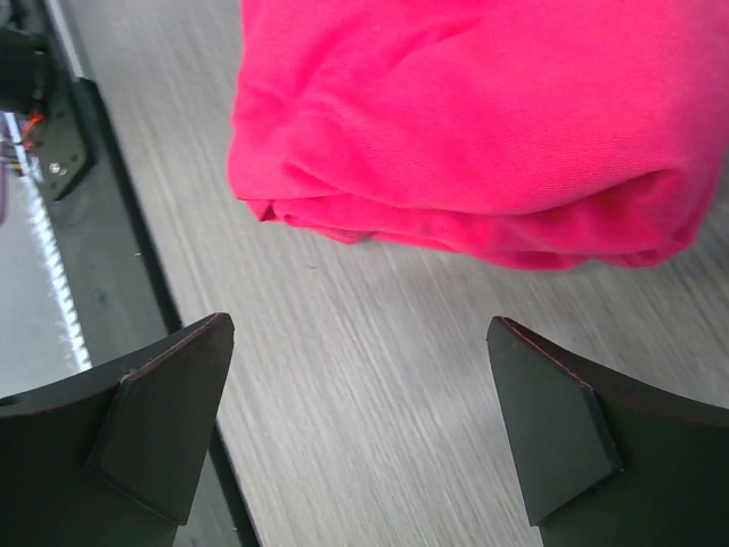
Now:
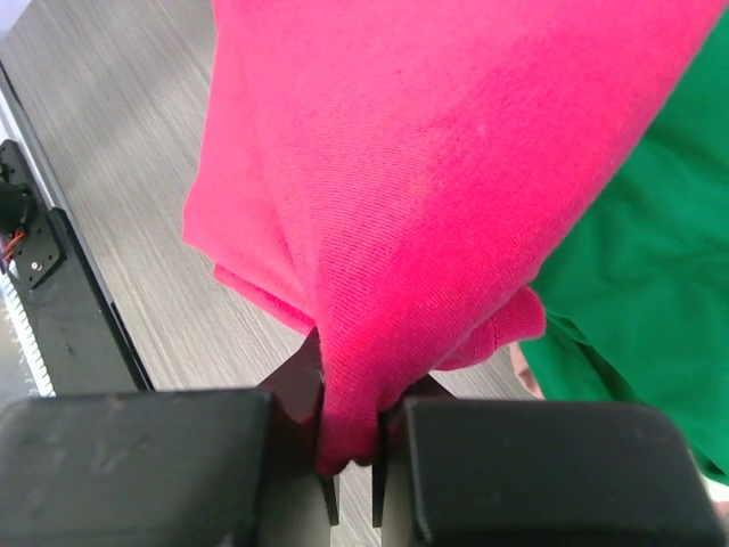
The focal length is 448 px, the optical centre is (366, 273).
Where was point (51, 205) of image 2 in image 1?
[77, 74]
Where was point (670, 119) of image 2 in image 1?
out of view
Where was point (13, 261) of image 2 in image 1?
[35, 156]
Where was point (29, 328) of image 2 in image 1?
[56, 254]
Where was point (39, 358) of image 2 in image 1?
[68, 297]
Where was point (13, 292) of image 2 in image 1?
[37, 199]
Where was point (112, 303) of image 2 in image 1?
[155, 246]
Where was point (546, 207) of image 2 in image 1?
out of view
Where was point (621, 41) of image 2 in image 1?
out of view
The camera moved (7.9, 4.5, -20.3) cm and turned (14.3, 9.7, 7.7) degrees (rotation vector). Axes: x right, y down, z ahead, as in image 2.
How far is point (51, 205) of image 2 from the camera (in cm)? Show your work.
Match in image 1: (77, 74)
Lens distortion: small
With the camera's turn undone = (77, 74) rotated by (-14.3, -9.7, -7.7) degrees = (-38, 226)
Shift in x = -38 − 51 = -89 px
Pixels from centre = -38 − 366 = -404 px
Depth = (focal length × move right − pixels from centre × move ahead) ÷ shift = (448 × 7.9 − (-404) × (-20.3)) ÷ (-89) = (3539.2 − 8201.2) ÷ (-89) = -4662 ÷ (-89) = 52.4 cm
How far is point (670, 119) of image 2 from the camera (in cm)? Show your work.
Match in image 1: out of view, so can't triangulate
Depth ≈ 20.9 cm
